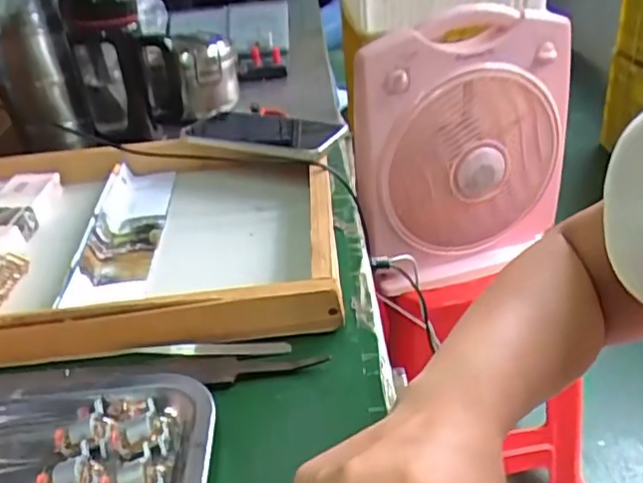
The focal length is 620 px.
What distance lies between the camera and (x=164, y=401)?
382 millimetres

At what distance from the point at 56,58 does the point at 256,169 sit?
15.55 inches

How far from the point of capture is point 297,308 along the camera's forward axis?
0.418 meters

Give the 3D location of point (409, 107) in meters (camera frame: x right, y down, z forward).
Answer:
(0.115, -0.176, 0.815)

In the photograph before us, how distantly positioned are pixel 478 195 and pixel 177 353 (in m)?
0.603

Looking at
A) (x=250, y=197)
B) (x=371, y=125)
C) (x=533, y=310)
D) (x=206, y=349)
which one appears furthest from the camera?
(x=371, y=125)

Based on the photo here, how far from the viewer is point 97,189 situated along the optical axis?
676 mm

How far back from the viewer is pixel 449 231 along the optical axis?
930 mm

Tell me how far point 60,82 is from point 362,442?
0.756m

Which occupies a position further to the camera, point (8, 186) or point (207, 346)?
point (8, 186)

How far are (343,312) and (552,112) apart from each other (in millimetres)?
579

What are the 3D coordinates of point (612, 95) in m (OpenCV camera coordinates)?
(0.986, -0.495, 2.110)

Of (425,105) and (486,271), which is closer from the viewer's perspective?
(425,105)

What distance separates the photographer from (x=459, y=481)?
7.90 inches

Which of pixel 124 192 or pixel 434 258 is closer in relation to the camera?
pixel 124 192

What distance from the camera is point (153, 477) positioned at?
1.081ft

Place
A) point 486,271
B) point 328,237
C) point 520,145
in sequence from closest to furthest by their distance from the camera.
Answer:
point 328,237
point 520,145
point 486,271

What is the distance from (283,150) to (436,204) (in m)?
0.361

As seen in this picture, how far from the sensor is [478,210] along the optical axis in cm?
92.0

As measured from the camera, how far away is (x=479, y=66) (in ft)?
2.712

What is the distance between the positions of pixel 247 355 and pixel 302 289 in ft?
0.189

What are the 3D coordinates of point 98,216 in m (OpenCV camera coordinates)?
(-0.208, -0.024, 0.577)

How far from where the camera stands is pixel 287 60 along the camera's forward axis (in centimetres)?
100.9
